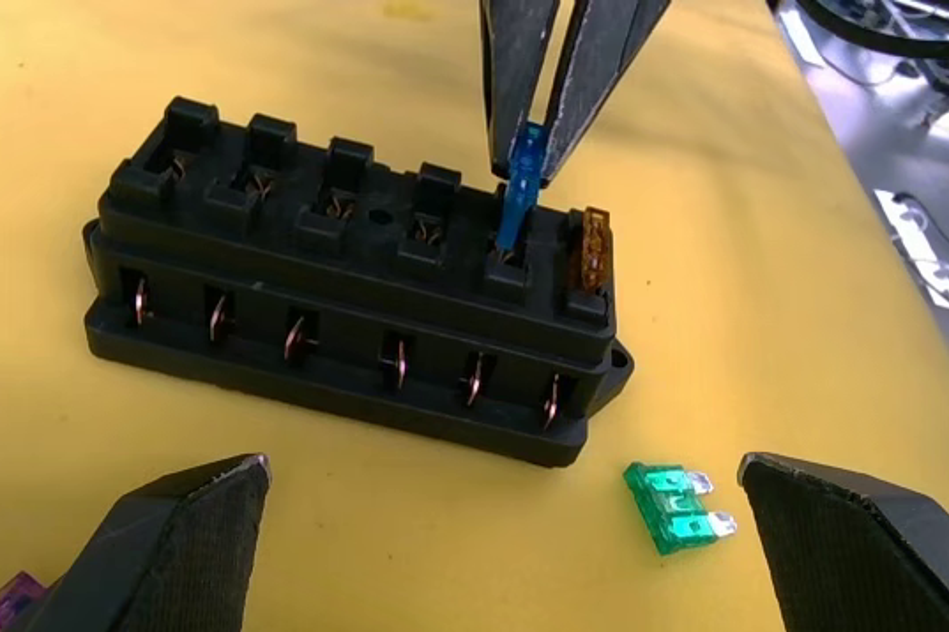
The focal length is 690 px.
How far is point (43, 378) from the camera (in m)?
0.122
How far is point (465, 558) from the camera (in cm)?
11.6
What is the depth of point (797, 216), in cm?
21.1
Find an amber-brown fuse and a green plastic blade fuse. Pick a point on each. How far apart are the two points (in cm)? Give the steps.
Amber-brown fuse: at (594, 249), depth ≈ 12.5 cm
Green plastic blade fuse: at (677, 505), depth ≈ 12.7 cm
Difference in the image plane ≈ 4.9 cm
Depth difference = 12.7 - 12.5 = 0.2 cm
Distance = √(difference in the image plane² + depth difference²) = √(4.9² + 0.2²) = 4.9 cm
